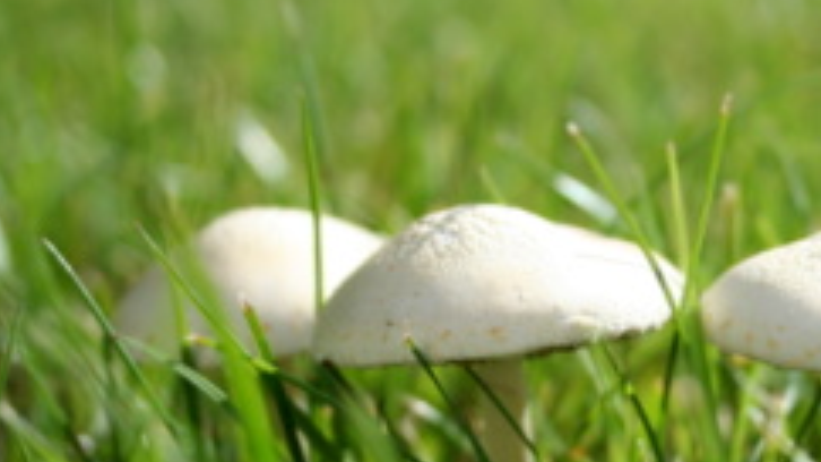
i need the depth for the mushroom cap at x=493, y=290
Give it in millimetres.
About 289 mm from the camera.

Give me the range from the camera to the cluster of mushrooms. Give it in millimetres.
It's roughly 294 mm from the lens.

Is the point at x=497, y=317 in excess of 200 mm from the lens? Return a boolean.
true

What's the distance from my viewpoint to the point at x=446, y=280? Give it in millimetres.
289 mm, roughly.

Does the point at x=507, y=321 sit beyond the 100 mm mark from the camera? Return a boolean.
true

